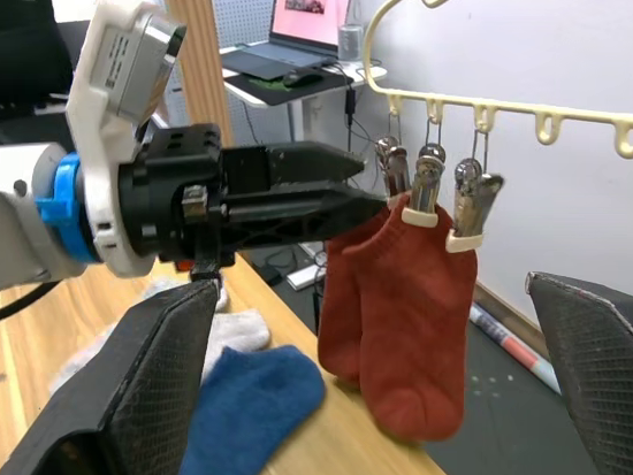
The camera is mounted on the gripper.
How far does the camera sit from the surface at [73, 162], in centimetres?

~19.0 cm

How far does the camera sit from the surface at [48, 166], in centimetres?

~18.9 cm

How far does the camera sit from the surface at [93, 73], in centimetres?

~15.9 cm

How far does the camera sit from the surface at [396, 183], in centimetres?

~26.9 cm

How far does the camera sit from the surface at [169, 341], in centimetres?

~7.7 cm

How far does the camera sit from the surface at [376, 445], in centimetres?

~36.3 cm

